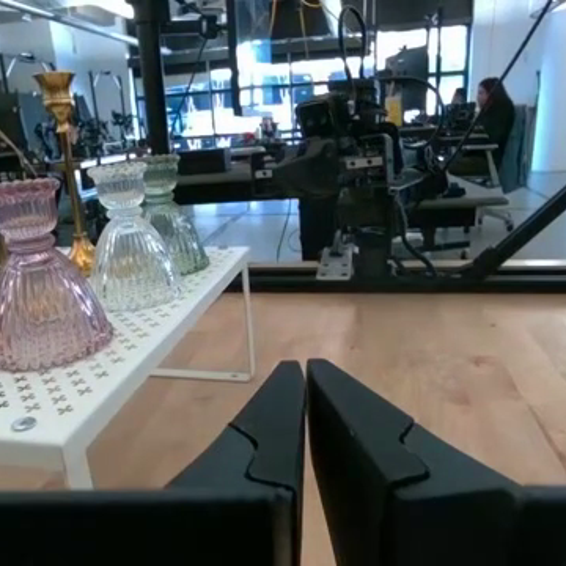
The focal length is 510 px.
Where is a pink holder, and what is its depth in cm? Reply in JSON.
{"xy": [40, 283], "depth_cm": 26.0}
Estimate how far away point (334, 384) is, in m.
0.09
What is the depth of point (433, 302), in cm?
69.1
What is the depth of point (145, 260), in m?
0.35
